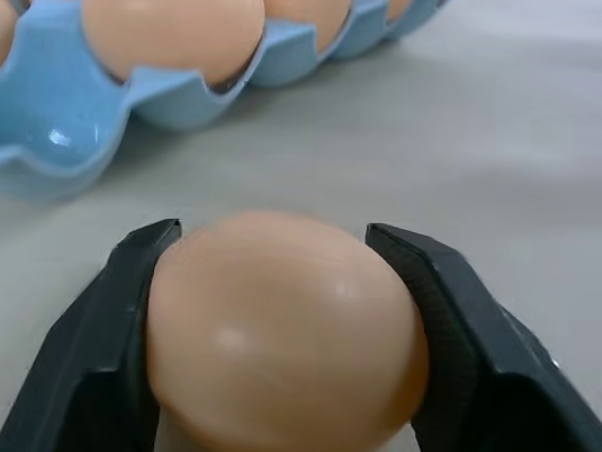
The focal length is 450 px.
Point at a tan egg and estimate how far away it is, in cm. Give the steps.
Pixel: (174, 3)
Edge pixels: (83, 10), (263, 10)
Apparent size = 263 - 83 = 180 px
Actual size ~ 5.0 cm
Distance = focal length * actual size / apparent size = 450 * 5.0 / 180 = 12.5 cm
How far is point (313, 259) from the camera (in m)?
0.07
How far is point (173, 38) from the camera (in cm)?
11.8
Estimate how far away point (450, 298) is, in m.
0.07
